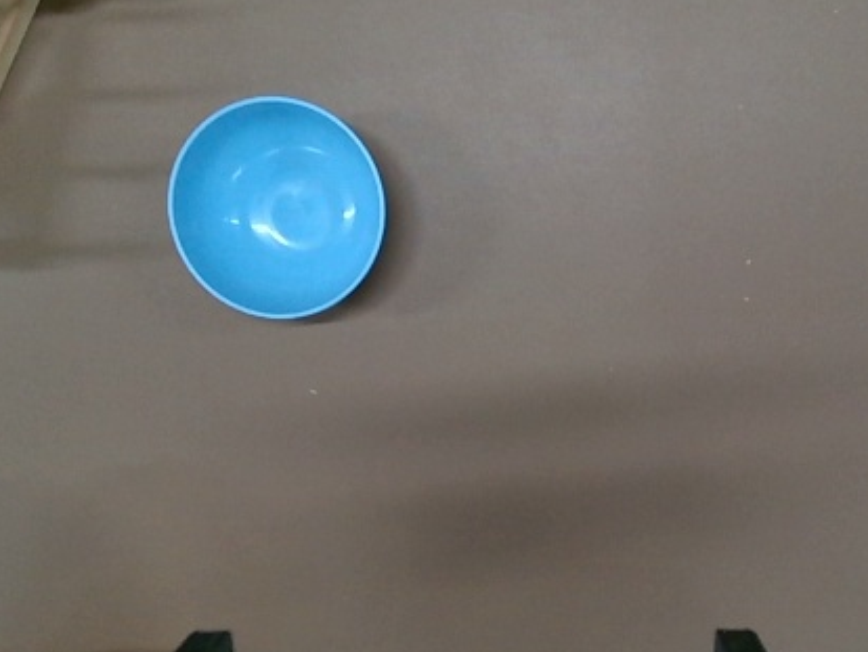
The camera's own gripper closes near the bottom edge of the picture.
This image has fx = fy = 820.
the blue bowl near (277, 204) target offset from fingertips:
left 155 mm, up 119 mm, forward 381 mm
